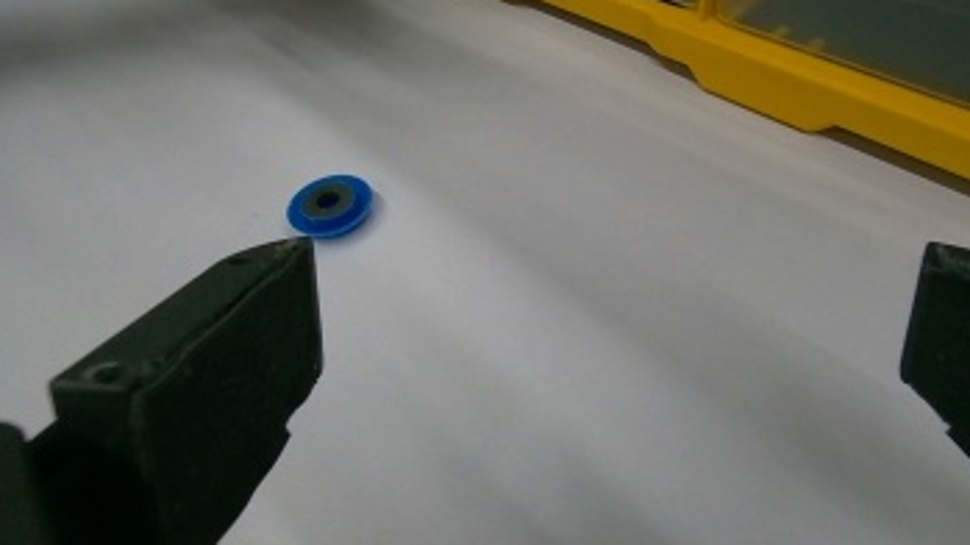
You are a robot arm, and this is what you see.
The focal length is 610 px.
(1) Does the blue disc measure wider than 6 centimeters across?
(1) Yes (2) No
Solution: (2)
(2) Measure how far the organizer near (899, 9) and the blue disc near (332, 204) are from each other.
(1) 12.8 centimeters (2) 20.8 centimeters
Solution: (2)
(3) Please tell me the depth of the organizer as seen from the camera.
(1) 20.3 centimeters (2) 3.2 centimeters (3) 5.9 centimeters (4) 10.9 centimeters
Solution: (1)
